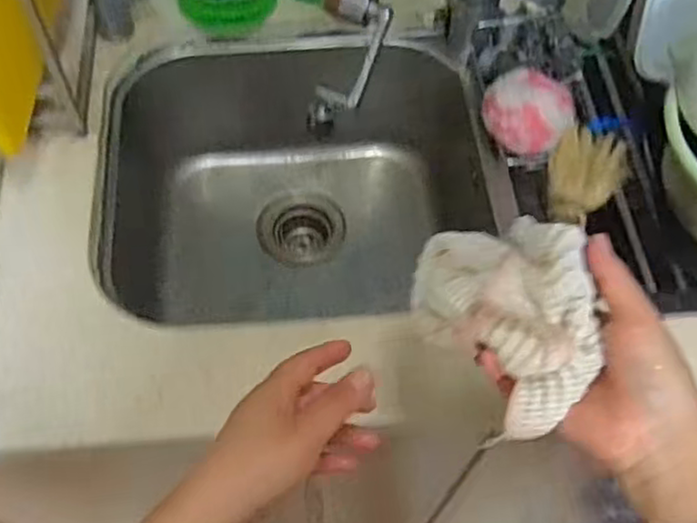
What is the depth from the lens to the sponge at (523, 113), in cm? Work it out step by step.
Edges: (481, 114), (576, 114)
Real span across the view ≈ 9.7 cm
Apparent span = 576 − 481 = 95 px
Focal length ≈ 700 px
Distance from the camera = focal length × real span ÷ apparent span = 700 × 9.7 ÷ 95 = 71.5 cm
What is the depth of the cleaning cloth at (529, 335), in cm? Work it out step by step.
Edges: (520, 217), (520, 440)
Real span across the view ≈ 12.9 cm
Apparent span = 440 − 217 = 223 px
Distance from the camera = focal length × real span ÷ apparent span = 700 × 12.9 ÷ 223 = 40.5 cm
